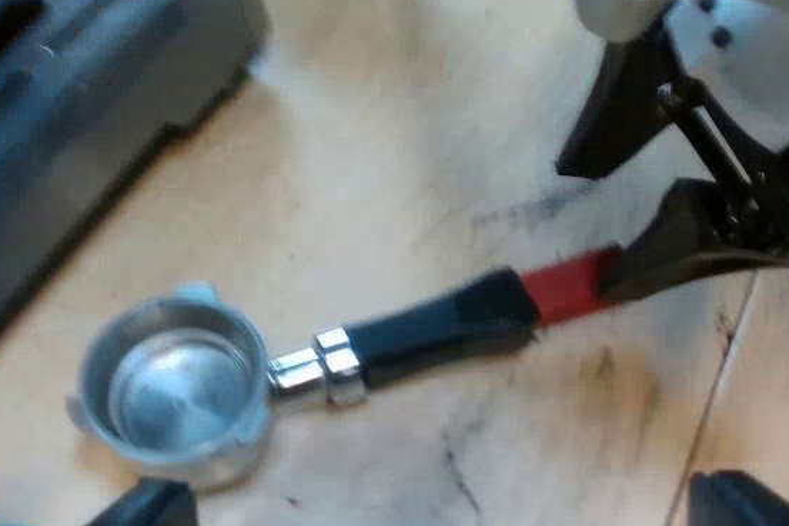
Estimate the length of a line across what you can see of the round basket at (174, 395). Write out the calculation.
True span ≈ 5.8 cm
Edge pixels: (129, 461), (242, 314)
Span in pixels = √((242 − 129)² + (461 − 314)²) = 185 px
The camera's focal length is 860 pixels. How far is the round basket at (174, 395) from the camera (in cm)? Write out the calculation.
Distance = focal length × true span ÷ span in pixels = 860 × 5.8 ÷ 185 = 27.0 cm
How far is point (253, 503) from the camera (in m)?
0.301
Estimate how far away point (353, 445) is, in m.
0.315
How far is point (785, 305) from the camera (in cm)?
36.8
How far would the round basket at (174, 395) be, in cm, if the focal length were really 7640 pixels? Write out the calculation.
Distance = focal length × true span ÷ span in pixels = 7640 × 5.8 ÷ 185 = 239.5 cm
